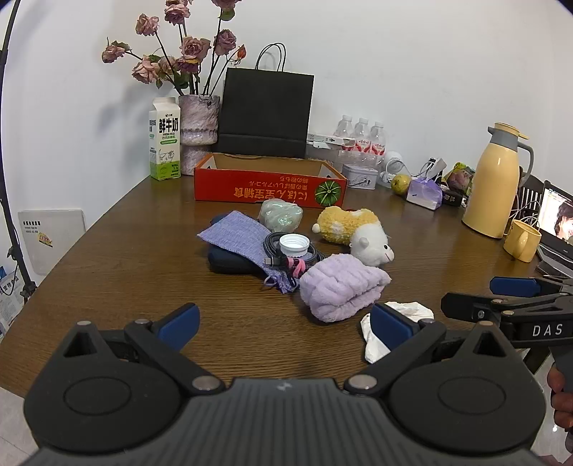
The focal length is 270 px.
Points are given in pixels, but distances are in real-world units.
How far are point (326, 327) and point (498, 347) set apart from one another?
0.21 m

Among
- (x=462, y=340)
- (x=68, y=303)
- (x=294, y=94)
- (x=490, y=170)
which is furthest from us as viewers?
(x=294, y=94)

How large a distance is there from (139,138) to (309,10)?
721mm

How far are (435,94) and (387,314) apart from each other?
42.66 inches

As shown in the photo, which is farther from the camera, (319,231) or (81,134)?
(81,134)

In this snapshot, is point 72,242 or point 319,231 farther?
point 72,242

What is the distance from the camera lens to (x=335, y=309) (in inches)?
9.86

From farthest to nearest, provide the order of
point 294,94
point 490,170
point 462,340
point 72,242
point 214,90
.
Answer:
point 72,242 → point 214,90 → point 294,94 → point 490,170 → point 462,340

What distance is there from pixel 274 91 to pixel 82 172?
0.76m

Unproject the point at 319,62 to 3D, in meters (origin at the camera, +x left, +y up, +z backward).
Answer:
(-0.114, 0.585, -0.743)

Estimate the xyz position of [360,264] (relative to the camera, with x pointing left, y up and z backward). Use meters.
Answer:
(-0.084, -0.028, -0.286)

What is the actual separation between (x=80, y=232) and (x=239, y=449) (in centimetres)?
116.4

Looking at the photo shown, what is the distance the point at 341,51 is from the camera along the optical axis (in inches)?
28.74

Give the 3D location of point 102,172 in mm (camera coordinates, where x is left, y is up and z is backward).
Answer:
(662, 241, -788)

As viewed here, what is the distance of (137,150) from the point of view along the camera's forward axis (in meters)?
0.78

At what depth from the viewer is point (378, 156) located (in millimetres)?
866

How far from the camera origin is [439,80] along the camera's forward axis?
31.36 inches

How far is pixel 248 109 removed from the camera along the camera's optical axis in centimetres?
69.2

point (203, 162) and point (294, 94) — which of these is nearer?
point (203, 162)

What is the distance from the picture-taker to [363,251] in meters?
0.35

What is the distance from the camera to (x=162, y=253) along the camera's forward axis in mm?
350

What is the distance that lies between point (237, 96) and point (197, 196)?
34.0 centimetres

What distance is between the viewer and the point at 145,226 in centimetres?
42.0
